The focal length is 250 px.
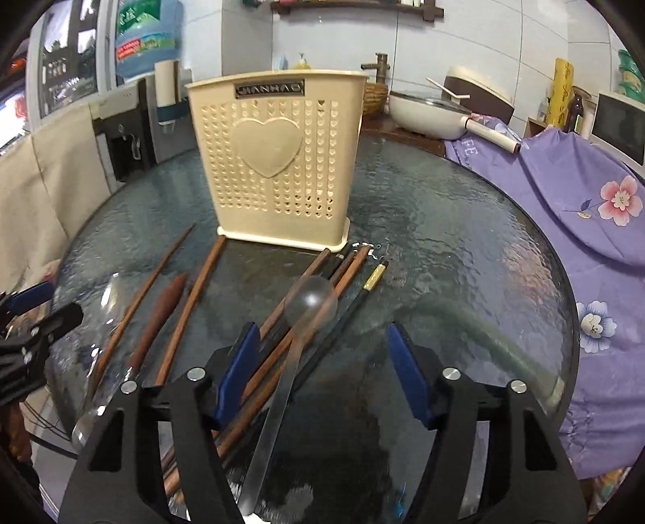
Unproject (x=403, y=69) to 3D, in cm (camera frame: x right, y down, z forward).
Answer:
(35.8, -85.0, 81.8)

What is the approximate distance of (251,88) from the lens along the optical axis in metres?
0.140

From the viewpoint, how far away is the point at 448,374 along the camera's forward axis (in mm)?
70

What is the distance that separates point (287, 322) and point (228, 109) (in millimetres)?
165

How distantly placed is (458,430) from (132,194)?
1.634ft

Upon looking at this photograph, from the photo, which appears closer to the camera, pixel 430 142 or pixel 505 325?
pixel 505 325

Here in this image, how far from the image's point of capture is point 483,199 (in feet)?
1.177

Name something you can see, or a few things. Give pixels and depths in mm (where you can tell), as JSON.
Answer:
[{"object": "white pan", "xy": [427, 117], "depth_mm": 588}, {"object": "round glass table", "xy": [444, 242]}, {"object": "wooden-handled spoon", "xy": [157, 319], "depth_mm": 155}, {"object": "cream perforated utensil holder", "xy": [278, 161], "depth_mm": 179}, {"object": "purple floral cloth", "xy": [585, 194]}]

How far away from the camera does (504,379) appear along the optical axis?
135 mm

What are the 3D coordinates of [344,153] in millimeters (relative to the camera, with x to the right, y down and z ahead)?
(15, -77, 169)

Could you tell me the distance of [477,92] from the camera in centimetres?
60.4

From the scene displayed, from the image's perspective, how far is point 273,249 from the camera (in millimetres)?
235

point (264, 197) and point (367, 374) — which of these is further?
point (264, 197)

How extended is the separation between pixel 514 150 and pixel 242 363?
29.69 inches

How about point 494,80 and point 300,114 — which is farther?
point 494,80

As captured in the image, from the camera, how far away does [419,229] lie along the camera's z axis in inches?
10.75

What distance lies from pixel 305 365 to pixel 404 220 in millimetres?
209

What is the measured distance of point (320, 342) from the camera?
16.5cm
